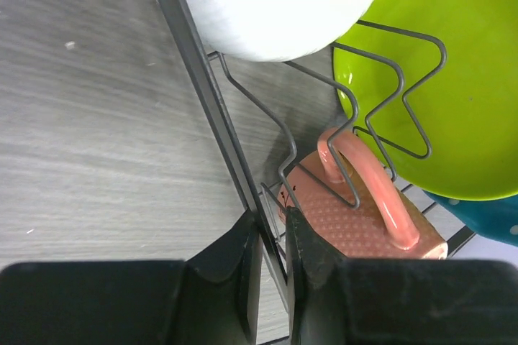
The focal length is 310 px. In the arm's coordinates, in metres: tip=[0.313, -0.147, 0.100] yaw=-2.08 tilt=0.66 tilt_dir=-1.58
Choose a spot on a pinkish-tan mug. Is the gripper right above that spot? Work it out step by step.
Pinkish-tan mug: at (380, 230)
Spot straight below the gripper: (201, 144)
Offset right in the image ≈ 0.063 m
Offset up in the image ≈ -0.031 m
Image right, in the arm's axes = (cos(yaw), sin(yaw)) = (cos(-2.08), sin(-2.08)) = (-0.487, -0.873)
Image up, in the arm's axes = (-sin(yaw), cos(yaw)) = (0.873, -0.487)
Move = offset right × image right + offset up × image up = 0.063 × (-0.487, -0.873) + (-0.031) × (0.873, -0.487) = (-0.058, -0.040) m
New position = tip + move = (0.313, -0.147) + (-0.058, -0.040) = (0.255, -0.187) m
Length of the move = √((-0.058)² + (-0.040)²) = 0.070 m
Lined up (within 0.02 m)? 0.070 ≥ 0.02, so no
